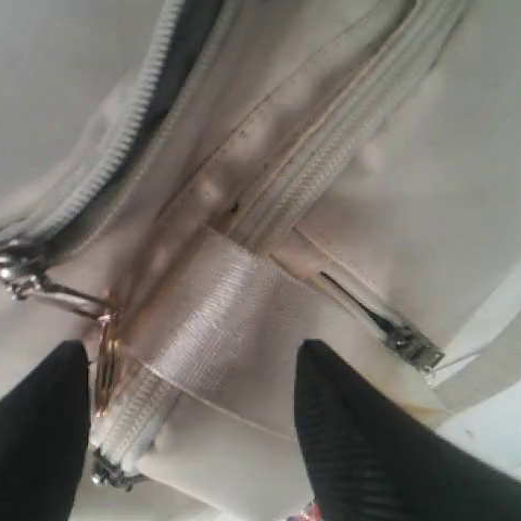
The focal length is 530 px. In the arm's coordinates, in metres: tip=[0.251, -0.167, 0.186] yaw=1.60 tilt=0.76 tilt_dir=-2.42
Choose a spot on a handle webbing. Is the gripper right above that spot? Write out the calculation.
Handle webbing: pixel (218, 326)
Going straight down, the gripper lands at: (227, 375)
Offset right in the picture ~ -0.001 m
Offset up in the picture ~ 0.012 m
Picture right, in the arm's axes = (cos(yaw), sin(yaw)) = (cos(1.60), sin(1.60)) = (-0.029, 1.000)
Picture up, in the arm's axes = (-sin(yaw), cos(yaw)) = (-1.000, -0.029)
Move = offset right * picture right + offset up * picture up = -0.001 * (-0.029, 1.000) + 0.012 * (-1.000, -0.029) = (-0.012, -0.001) m
Goal = tip + move = (0.251, -0.167) + (-0.012, -0.001) = (0.239, -0.168) m
Distance to move = sqrt((-0.012)**2 + (-0.001)**2) = 0.012 m
Lined up (within 0.02 m)? 0.012 < 0.02, so yes
